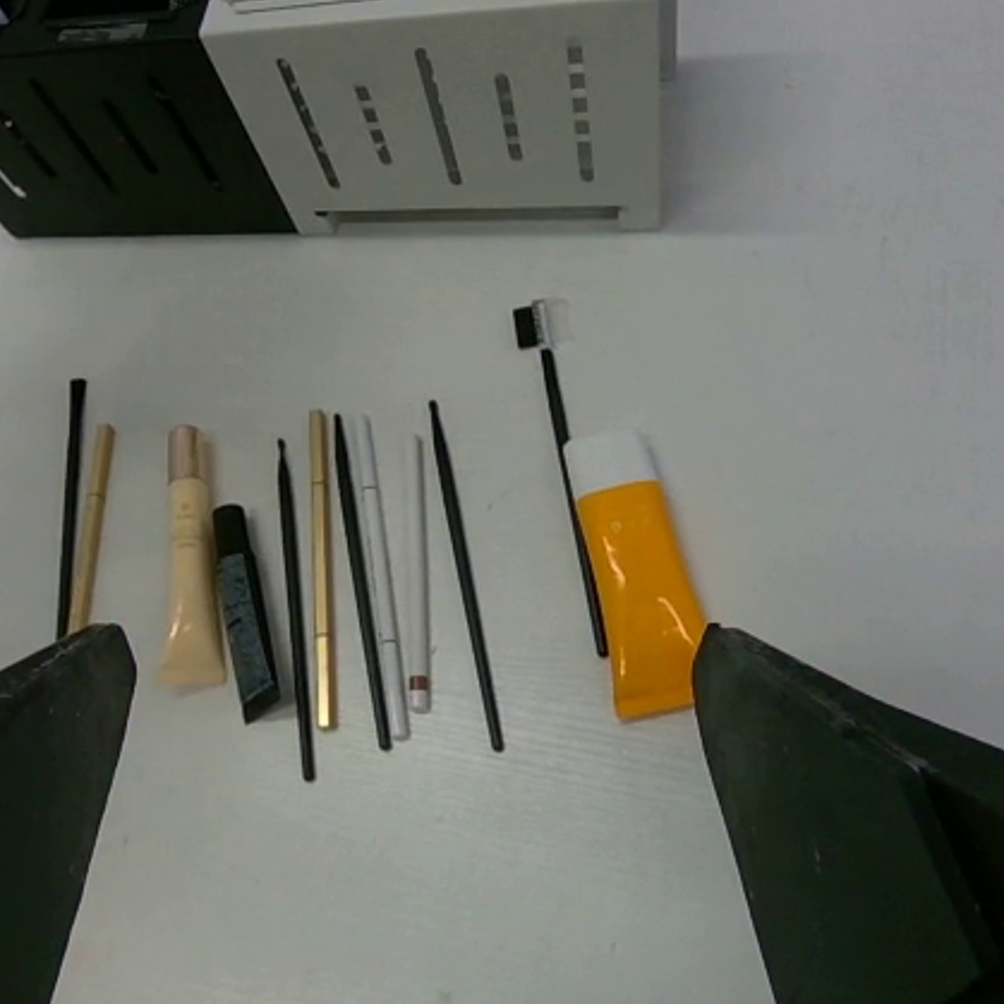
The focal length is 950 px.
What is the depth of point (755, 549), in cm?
38.0
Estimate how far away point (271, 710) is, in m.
0.403
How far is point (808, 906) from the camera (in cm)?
10.5
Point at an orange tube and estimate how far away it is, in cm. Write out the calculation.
Position in the image: (636, 571)
Edges: (612, 431), (670, 710)
Size in pixels = sqrt((670 - 612)**2 + (710 - 431)**2) = 285 px
Real size ~ 11.6 cm
Depth = focal length * real size / size in pixels = 950 * 11.6 / 285 = 38.7 cm
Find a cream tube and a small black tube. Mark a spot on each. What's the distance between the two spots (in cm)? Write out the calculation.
Cream tube: at (183, 581), depth ~ 42.0 cm
Small black tube: at (240, 614), depth ~ 40.5 cm
Gap across the image ~ 3.1 cm
Depth gap = 42.0 - 40.5 = 1.5 cm
Distance = sqrt(gap across the image**2 + depth gap**2) = sqrt(3.1**2 + 1.5**2) = 3.4 cm
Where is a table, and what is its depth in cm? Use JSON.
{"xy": [894, 300], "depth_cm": 40.7}
